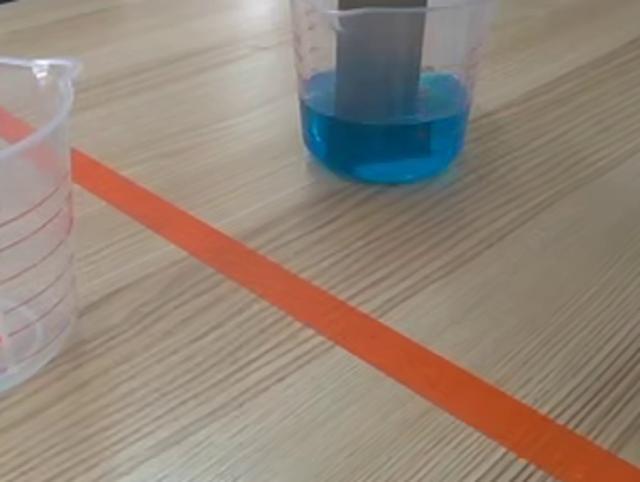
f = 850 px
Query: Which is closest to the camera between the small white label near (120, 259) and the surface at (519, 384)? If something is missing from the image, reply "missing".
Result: missing
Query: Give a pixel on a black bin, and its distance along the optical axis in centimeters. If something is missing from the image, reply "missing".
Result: missing
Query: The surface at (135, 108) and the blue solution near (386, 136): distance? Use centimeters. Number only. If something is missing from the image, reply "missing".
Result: 16.3
